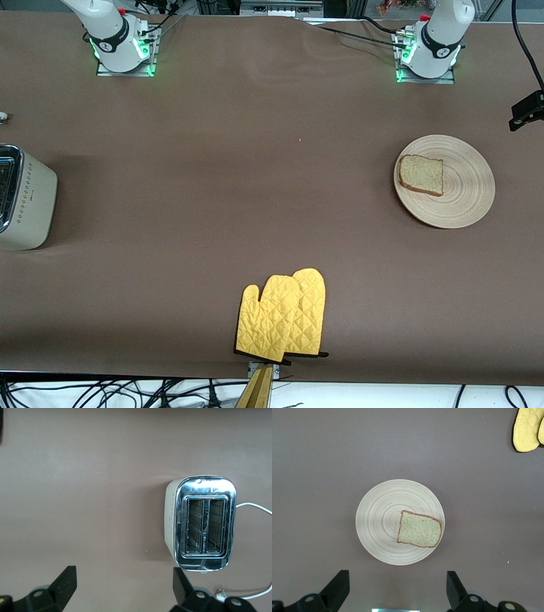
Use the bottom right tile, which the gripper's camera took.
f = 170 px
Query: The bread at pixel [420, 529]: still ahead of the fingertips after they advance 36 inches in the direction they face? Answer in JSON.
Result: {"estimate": false}
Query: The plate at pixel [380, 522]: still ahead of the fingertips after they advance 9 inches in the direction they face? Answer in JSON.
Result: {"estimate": true}
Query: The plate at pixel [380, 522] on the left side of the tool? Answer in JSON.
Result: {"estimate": true}
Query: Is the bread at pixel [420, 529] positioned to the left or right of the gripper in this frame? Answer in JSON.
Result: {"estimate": "right"}
